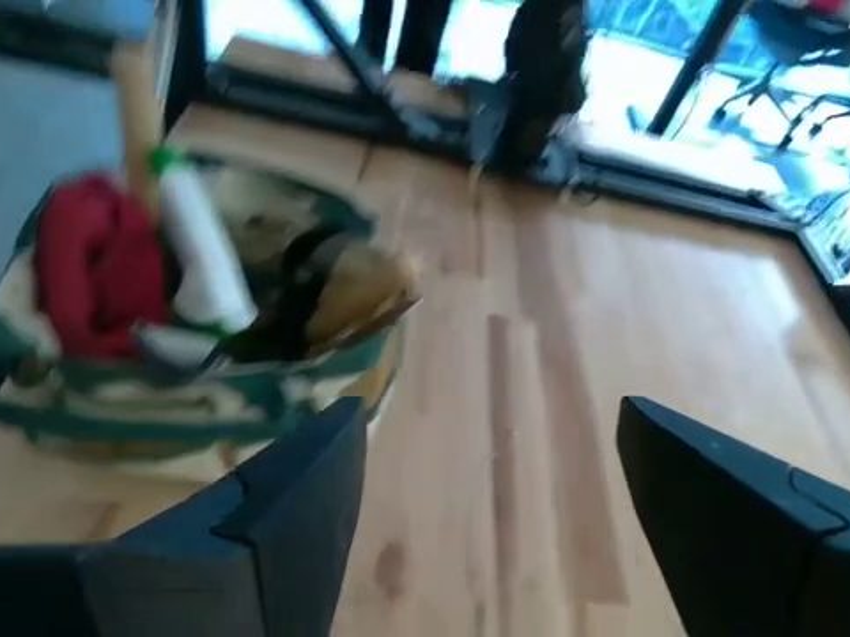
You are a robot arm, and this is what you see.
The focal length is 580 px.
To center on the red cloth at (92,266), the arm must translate left.
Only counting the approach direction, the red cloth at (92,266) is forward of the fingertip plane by 6.1 in.
